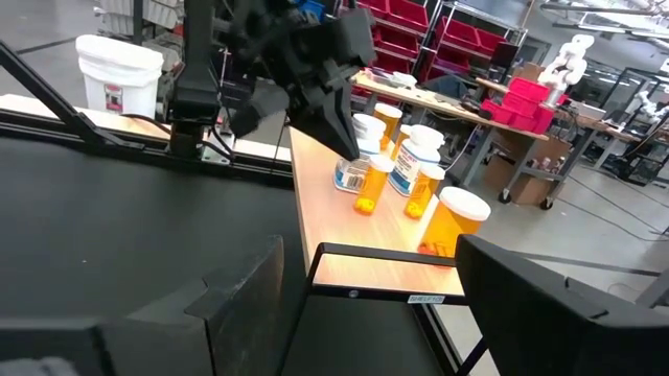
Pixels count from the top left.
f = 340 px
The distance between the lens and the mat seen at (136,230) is 45 cm.
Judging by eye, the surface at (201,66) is 55 cm from the camera.
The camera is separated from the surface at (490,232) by 268 cm.
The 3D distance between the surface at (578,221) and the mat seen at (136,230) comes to 408 cm.
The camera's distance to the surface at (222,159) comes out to 64 cm.
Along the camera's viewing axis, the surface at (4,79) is 235 cm out.
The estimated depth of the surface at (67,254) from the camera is 38 cm.
